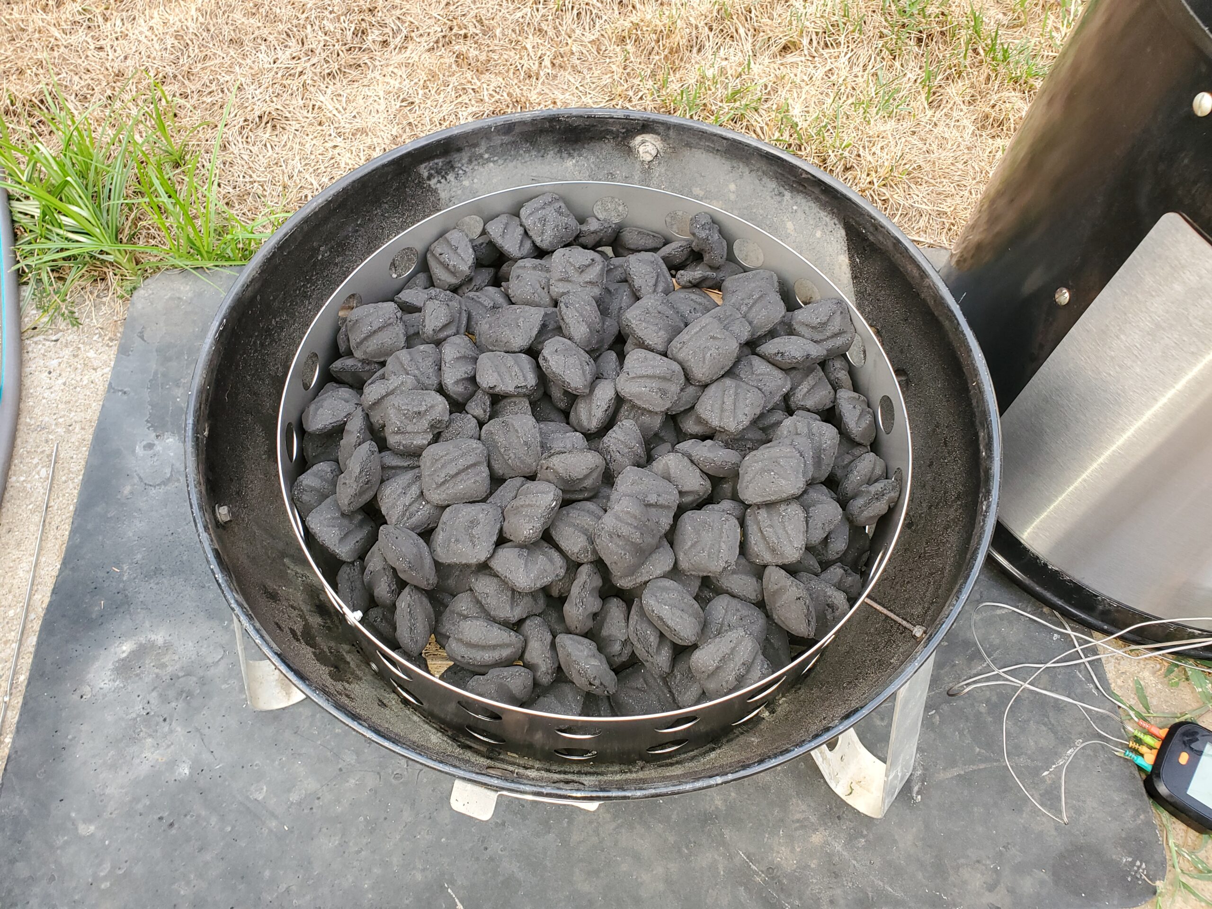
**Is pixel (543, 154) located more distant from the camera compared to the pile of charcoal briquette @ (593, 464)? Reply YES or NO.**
YES

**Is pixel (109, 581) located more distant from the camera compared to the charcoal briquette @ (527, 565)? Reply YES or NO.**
YES

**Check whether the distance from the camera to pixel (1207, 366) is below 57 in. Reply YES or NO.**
YES

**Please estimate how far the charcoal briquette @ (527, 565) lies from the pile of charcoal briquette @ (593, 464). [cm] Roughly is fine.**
8

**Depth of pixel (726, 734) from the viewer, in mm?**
672

